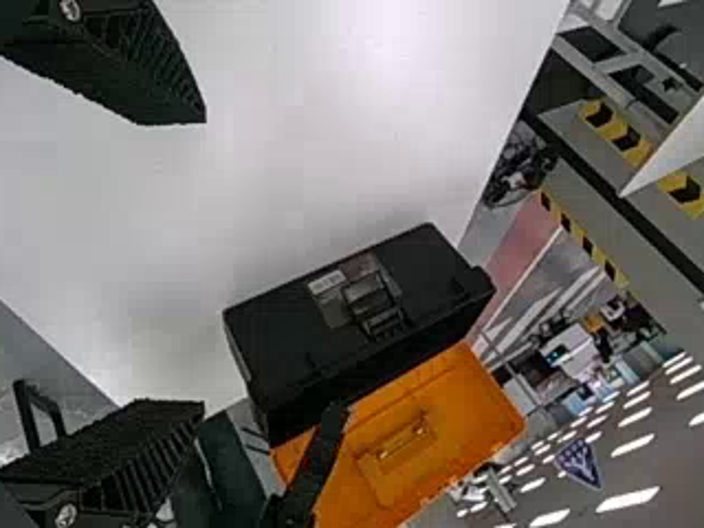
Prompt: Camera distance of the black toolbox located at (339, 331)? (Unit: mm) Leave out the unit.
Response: 590

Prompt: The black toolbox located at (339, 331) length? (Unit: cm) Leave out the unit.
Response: 34.5

